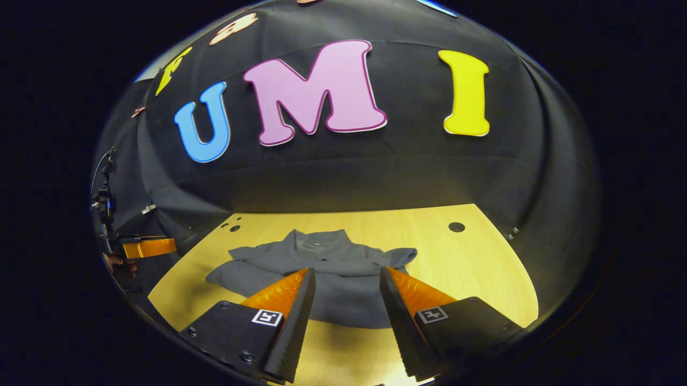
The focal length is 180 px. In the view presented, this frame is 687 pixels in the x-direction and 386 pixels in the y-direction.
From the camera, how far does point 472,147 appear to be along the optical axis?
1.284 ft

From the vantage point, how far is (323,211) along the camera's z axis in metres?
0.631

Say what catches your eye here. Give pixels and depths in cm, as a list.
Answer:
- shirt [322, 268]: 37.5 cm

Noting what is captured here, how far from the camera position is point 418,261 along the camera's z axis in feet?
1.209

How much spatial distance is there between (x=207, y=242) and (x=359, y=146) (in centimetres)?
72.4

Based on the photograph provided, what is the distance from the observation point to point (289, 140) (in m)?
0.447

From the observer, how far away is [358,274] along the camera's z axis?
0.349 meters

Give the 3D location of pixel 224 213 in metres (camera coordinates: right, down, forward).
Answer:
(-0.594, 0.087, 0.707)

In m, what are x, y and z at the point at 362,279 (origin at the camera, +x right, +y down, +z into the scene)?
(0.038, 0.200, 0.336)

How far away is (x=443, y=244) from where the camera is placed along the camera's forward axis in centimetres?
40.2

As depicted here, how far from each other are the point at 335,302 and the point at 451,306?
11.55 inches

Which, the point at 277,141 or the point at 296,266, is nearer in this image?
the point at 296,266

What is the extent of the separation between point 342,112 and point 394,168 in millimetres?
230

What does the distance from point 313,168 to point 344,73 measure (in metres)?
0.321

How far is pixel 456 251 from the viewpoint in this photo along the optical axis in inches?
14.33

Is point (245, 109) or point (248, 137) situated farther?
point (248, 137)

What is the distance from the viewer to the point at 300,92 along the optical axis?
13.79 inches
